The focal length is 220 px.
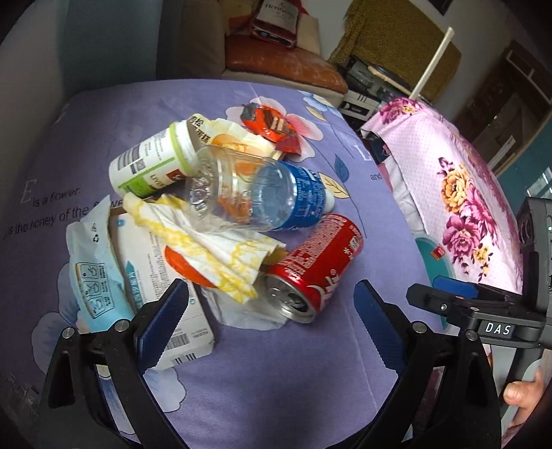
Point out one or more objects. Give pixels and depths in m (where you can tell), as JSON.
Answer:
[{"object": "clear plastic bottle", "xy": [255, 193]}, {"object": "crumpled yellow-white napkin", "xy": [213, 248], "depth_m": 0.148}, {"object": "red soda can", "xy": [310, 266], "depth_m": 0.153}, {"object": "sofa", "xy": [286, 63], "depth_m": 0.774}, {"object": "white jar", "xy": [154, 161], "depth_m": 0.154}, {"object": "red snack wrapper", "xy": [268, 123], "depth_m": 0.247}]

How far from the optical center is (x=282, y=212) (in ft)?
0.58

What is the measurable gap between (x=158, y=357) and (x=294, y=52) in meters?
1.27

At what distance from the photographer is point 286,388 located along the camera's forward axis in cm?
15.1

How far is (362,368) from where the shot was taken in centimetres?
17.8

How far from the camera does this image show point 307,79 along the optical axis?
0.82 meters

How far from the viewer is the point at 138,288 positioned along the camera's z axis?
5.34 inches

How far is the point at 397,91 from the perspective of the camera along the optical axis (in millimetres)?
1215

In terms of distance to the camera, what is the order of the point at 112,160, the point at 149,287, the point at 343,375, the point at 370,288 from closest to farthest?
1. the point at 370,288
2. the point at 149,287
3. the point at 343,375
4. the point at 112,160

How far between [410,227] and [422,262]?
0.41 meters

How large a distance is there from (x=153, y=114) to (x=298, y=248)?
0.948 ft

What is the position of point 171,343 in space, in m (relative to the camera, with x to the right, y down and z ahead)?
(-0.076, 0.088, 0.127)

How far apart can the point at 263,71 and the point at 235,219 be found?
2.900 ft

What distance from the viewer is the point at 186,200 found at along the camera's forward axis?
16.5cm

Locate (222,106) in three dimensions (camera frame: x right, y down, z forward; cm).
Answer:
(-8.7, -19.5, 30.9)

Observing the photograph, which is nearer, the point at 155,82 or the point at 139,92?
the point at 139,92

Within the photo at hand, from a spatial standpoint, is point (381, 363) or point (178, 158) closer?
point (178, 158)

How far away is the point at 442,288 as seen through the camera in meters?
0.18
